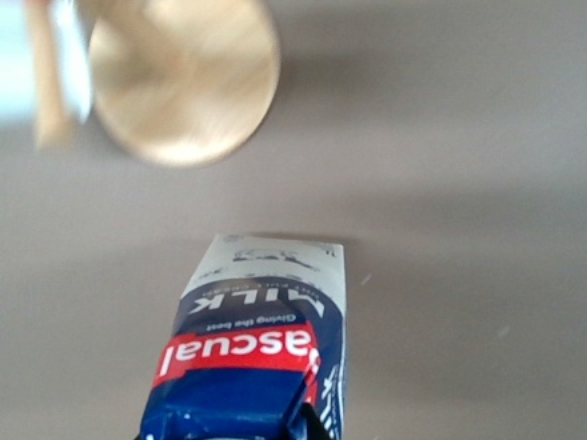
### is point x=20, y=418 further away than 80 cm from cam
Write 1 for yes and 0 for no.
0

### Estimate how far from the lens point x=575, y=194 is. I need it in centimetres.
Roughly 35.6 cm.

### Is point x=482, y=240 nearer than 17 cm to the camera or not? Write 1 for yes and 0 for no.
0

